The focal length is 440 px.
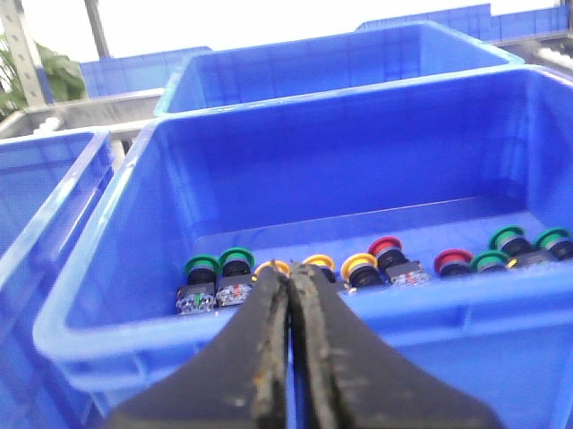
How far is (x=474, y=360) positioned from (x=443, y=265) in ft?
0.621

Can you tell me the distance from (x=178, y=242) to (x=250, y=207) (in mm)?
100

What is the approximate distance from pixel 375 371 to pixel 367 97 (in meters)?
0.437

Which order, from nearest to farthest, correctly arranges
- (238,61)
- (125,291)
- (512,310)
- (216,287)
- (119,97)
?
(512,310) → (125,291) → (216,287) → (238,61) → (119,97)

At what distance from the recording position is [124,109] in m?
1.048

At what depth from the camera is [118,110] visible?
41.28 inches

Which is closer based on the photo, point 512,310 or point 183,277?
point 512,310

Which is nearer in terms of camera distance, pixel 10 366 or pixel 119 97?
pixel 10 366

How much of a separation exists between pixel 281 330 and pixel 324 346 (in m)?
0.019

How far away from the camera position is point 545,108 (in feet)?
1.502

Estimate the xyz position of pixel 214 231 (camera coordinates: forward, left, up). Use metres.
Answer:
(0.543, 0.089, -0.044)

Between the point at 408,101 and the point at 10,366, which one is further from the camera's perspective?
the point at 408,101

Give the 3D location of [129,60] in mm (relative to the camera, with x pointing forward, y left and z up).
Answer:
(1336, 474, 409)

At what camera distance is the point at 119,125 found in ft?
3.459

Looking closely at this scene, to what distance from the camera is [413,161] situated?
0.520 m

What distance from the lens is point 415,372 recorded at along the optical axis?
67 mm

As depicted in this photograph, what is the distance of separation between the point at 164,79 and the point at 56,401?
1.168 meters

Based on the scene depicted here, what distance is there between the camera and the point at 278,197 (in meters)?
0.527

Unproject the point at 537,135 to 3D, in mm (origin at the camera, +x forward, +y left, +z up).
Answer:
(479, -269, 65)

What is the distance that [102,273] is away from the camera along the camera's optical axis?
0.281m

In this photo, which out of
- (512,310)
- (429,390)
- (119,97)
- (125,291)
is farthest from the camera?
(119,97)

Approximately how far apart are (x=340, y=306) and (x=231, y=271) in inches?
14.16

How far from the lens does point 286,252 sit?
50.3 cm
